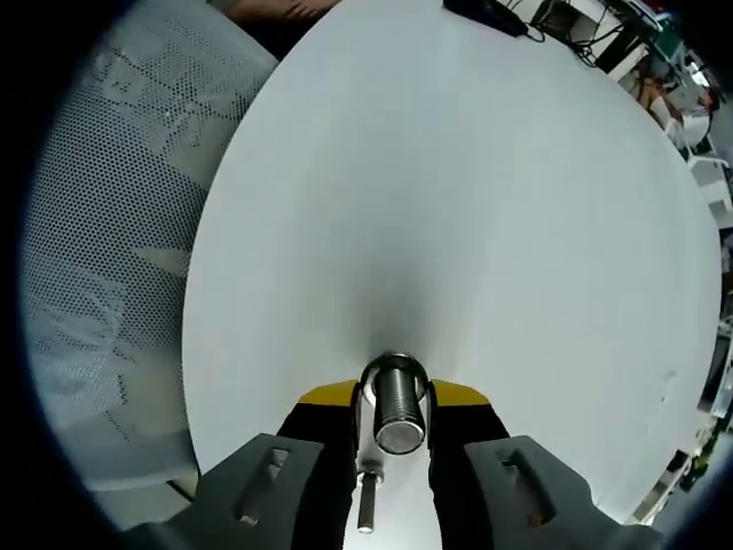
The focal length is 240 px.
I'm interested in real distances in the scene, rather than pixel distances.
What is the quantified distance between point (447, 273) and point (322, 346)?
0.089 metres

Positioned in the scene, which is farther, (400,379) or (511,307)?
(511,307)

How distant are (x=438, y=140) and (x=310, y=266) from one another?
12.1 centimetres

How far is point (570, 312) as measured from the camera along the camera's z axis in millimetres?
142

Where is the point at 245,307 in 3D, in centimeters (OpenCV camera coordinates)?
(-9.5, 2.2, 14.4)

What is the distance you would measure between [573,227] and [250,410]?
286 mm

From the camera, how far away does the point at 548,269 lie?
14.3 cm

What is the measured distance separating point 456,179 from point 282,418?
20.6cm

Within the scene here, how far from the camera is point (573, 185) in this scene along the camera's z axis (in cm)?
14.5

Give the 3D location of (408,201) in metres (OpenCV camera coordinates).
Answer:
(0.014, -0.046, 0.145)

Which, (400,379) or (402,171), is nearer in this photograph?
(400,379)

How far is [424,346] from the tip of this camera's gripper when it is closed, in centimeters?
2.2

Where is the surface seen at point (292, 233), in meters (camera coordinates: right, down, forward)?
(-0.059, -0.027, 0.145)

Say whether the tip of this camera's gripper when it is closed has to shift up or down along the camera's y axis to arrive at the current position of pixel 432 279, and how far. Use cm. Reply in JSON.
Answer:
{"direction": "up", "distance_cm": 5.3}

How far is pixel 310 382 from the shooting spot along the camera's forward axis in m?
0.142

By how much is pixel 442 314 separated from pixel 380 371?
0.166 ft

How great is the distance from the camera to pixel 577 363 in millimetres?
140

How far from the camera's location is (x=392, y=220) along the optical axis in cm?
14.5

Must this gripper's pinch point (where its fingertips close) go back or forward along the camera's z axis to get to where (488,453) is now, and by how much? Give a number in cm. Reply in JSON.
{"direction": "back", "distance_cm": 7.8}

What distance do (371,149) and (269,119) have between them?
0.094 meters

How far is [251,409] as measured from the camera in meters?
0.141

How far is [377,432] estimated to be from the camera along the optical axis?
0.244 feet

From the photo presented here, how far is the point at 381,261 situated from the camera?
0.472 feet

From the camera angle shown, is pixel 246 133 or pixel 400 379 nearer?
pixel 400 379

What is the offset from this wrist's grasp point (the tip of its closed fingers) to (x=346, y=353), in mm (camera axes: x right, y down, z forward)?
(-35, -7, 14)
